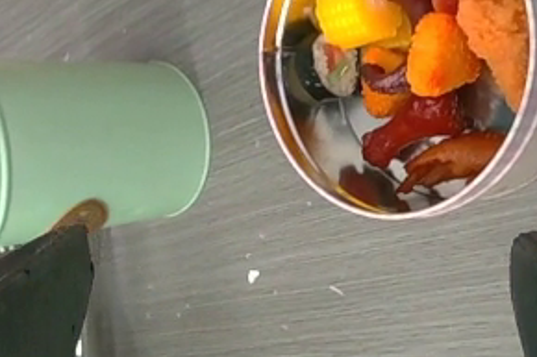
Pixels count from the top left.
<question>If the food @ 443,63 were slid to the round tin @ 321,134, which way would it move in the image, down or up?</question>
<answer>Down.</answer>
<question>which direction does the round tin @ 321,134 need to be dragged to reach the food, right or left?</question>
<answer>Right.</answer>
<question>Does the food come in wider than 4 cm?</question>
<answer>No.</answer>
